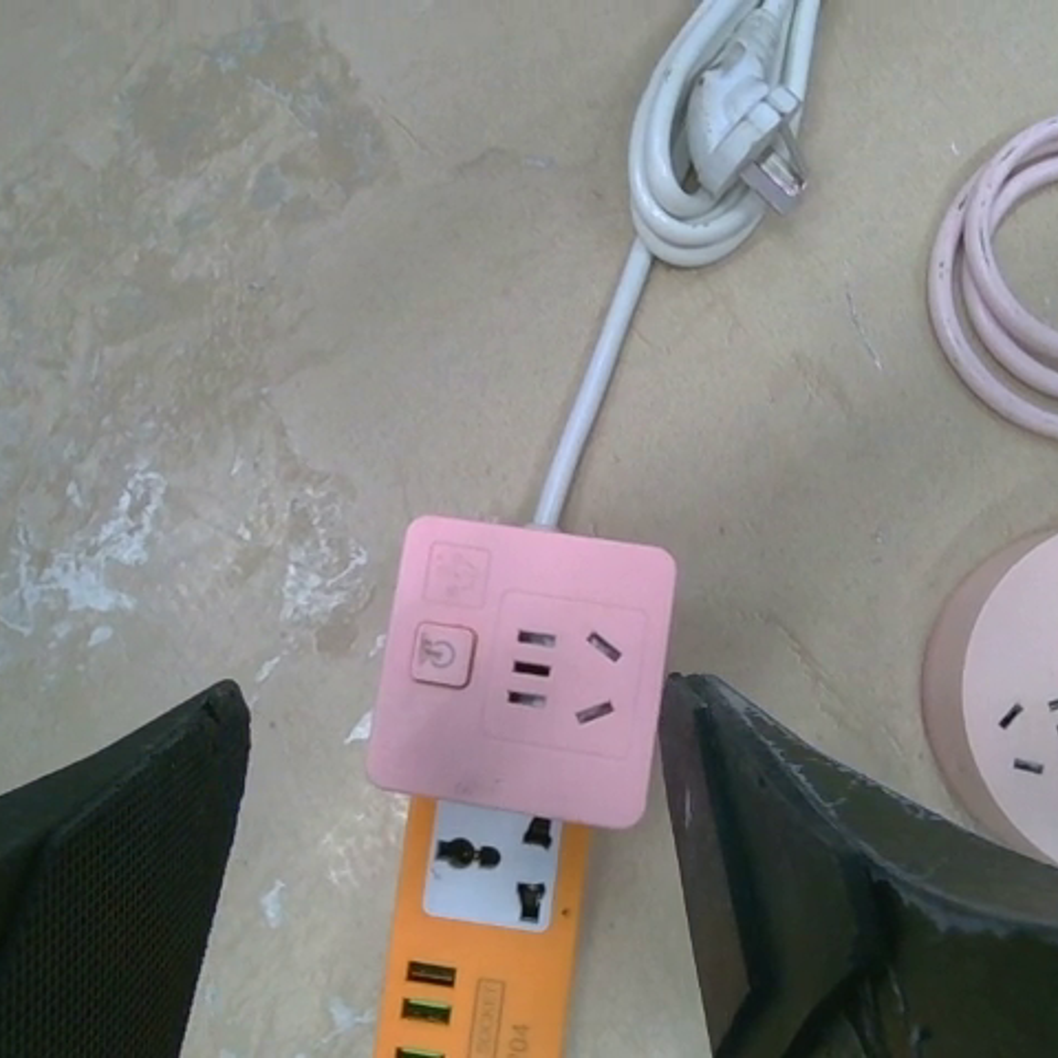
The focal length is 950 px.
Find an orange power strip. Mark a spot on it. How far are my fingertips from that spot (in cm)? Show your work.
Where the fingertips would meet: pixel (468, 693), depth ≈ 14.8 cm
Orange power strip: pixel (474, 986), depth ≈ 24.4 cm
Ahead = object depth − fingertip depth = 24.4 − 14.8 = 9.6 cm
Right of the fingertips ≈ -0.4 cm
Down from the fingertips ≈ 9.2 cm
Straight-line distance = √(ahead² + right² + down²) = √(9.6² + (-0.4)² + 9.2²) = 13.3 cm
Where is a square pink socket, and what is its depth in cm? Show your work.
Location: (534, 607)
Edges: (502, 806), (545, 532)
Apparent span = √((545 − 502)² + (806 − 532)²) = 277 px
Actual span ≈ 5.7 cm
Depth = focal length × actual span / apparent span = 950 × 5.7 / 277 = 19.5 cm
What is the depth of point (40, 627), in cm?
29.7
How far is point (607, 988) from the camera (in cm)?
27.3
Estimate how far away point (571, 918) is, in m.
0.247
